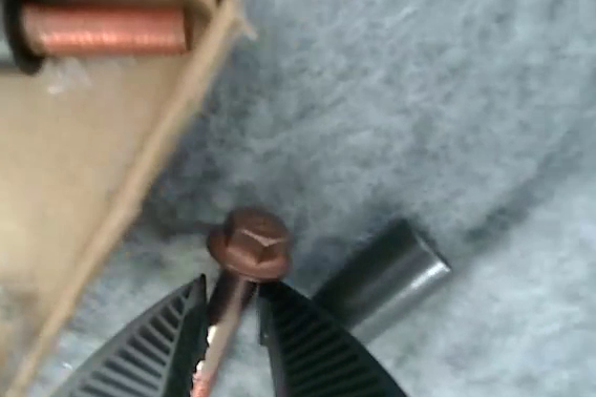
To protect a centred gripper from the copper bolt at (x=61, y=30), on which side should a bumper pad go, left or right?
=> left
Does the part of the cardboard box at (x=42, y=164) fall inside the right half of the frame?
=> no
